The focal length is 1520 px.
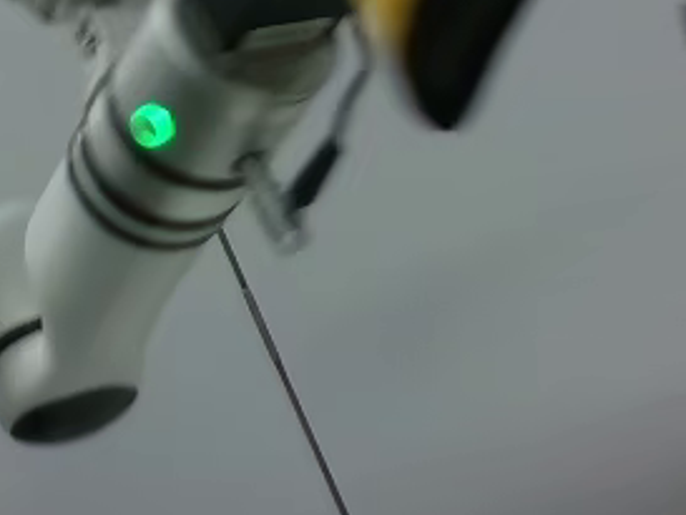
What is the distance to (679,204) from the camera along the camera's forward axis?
85.6cm

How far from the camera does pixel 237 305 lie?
85.8 cm

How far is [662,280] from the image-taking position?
0.859m

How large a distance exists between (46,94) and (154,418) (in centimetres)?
19.4

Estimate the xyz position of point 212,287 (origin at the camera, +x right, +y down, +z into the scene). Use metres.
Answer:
(-0.074, 0.017, 0.857)

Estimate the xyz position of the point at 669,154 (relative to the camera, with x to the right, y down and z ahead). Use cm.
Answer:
(17.9, -5.7, 85.4)

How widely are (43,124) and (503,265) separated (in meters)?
0.269

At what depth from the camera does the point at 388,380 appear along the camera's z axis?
2.823 ft

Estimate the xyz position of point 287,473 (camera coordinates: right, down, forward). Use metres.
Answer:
(-0.031, 0.122, 0.866)

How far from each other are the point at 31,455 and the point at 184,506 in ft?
0.301

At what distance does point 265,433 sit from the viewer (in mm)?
864

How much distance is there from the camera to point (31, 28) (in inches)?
32.87

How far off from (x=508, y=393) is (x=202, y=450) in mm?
175

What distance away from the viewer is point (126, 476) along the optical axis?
865 mm

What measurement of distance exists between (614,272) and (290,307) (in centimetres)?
18.0

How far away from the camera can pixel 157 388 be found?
0.861 meters

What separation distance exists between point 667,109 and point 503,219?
10.7 cm

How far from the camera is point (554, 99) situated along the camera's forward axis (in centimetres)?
85.0
